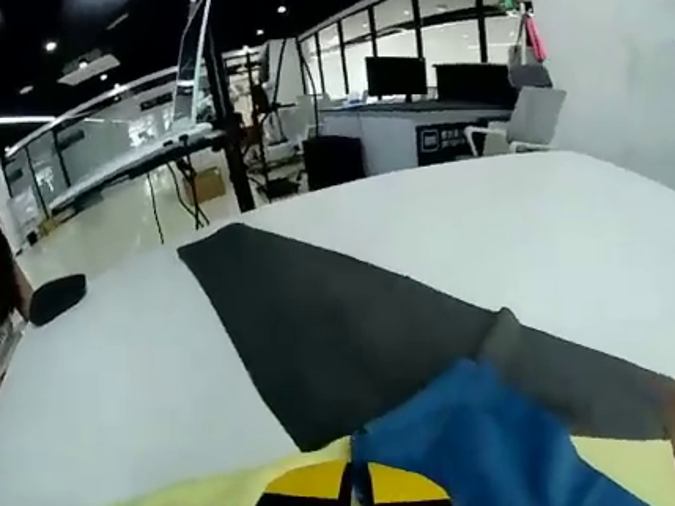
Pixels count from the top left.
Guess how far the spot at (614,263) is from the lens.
230 mm.
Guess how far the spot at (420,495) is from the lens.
69 mm.
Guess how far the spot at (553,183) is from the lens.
442 mm.
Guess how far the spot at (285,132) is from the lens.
3990 mm.
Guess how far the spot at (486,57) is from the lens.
2823 mm.
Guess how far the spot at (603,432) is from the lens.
102 mm.
